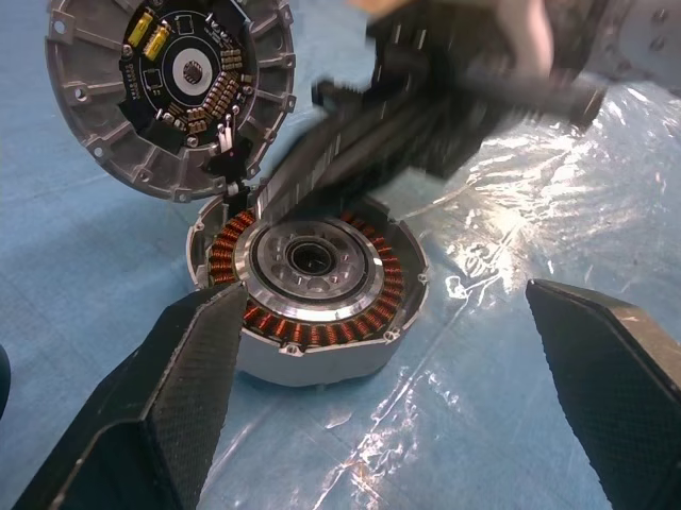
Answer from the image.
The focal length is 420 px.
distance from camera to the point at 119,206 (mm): 196
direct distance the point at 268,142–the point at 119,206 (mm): 79
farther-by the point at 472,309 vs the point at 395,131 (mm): 74
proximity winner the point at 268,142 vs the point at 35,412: point at 35,412
